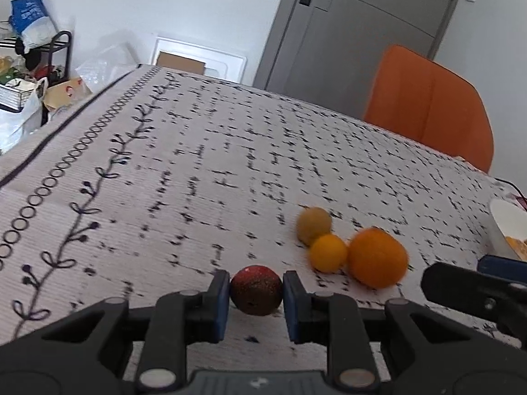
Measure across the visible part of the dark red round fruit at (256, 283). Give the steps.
True size ≈ 2.1 cm
Edges: (256, 265), (256, 315)
Apparent size = 315 − 265 = 50 px
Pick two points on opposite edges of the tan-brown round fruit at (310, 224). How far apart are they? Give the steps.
True size ≈ 2.6 cm
Edges: (297, 234), (328, 213)
Apparent size = √((328 − 297)² + (234 − 213)²) = 37 px
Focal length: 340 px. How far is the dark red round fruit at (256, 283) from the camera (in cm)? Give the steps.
Depth = focal length × true size / apparent size = 340 × 2.1 / 50 = 14.3 cm
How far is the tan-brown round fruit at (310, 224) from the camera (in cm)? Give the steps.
Depth = focal length × true size / apparent size = 340 × 2.6 / 37 = 23.9 cm
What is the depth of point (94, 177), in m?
0.218
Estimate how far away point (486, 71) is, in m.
1.192
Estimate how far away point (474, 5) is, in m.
1.260
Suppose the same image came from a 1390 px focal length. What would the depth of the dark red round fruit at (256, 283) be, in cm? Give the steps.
Depth = focal length × true size / apparent size = 1390 × 2.1 / 50 = 58.4 cm
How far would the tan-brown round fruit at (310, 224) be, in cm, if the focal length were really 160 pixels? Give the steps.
Depth = focal length × true size / apparent size = 160 × 2.6 / 37 = 11.2 cm
